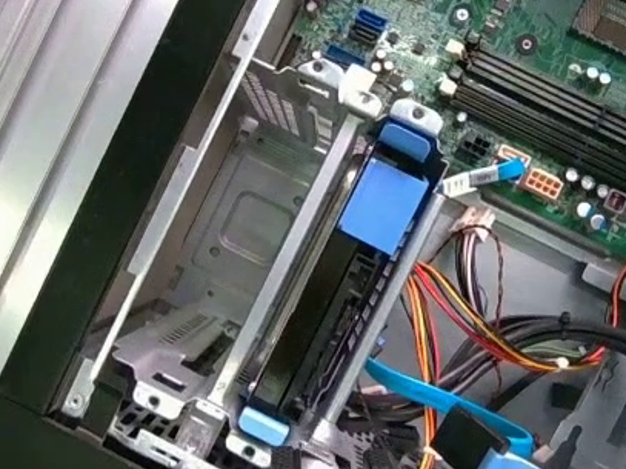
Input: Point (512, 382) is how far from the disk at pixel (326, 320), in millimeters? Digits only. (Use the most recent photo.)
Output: 192
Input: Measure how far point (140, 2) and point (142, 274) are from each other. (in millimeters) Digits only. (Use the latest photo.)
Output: 233
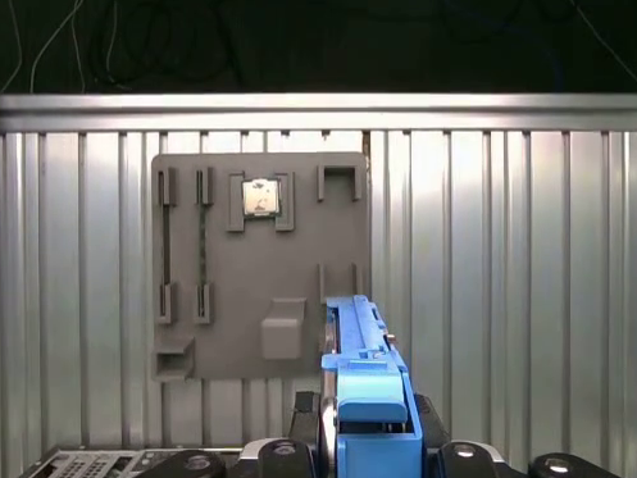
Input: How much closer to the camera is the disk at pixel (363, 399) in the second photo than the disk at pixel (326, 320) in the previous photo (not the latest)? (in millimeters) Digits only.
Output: 76
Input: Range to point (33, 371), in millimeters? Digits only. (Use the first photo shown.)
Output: 187
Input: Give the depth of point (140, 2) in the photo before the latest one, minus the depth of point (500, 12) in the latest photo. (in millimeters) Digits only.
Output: -939
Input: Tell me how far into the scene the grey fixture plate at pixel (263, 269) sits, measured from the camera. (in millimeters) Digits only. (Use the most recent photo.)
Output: 491
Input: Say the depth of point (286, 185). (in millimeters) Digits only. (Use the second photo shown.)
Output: 480
